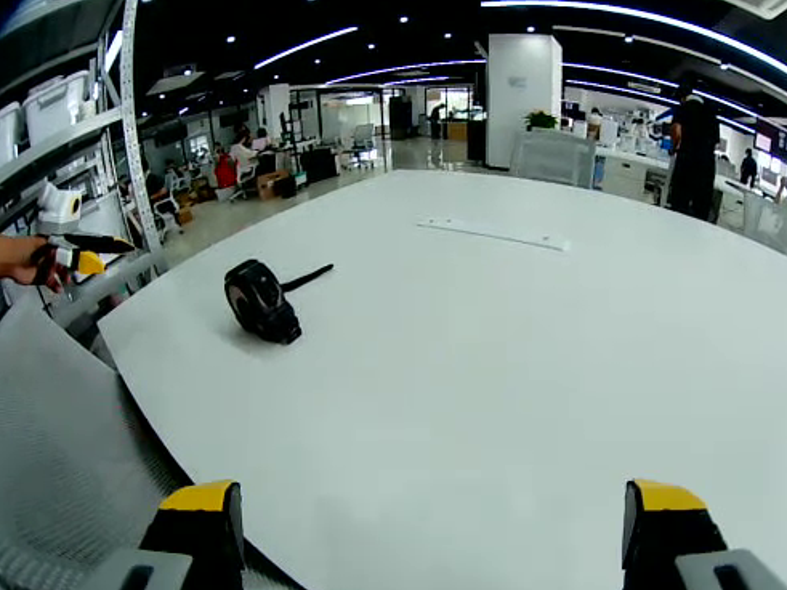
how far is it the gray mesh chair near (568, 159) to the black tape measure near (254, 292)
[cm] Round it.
164
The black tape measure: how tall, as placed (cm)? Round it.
8
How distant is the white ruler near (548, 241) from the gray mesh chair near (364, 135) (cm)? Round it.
575
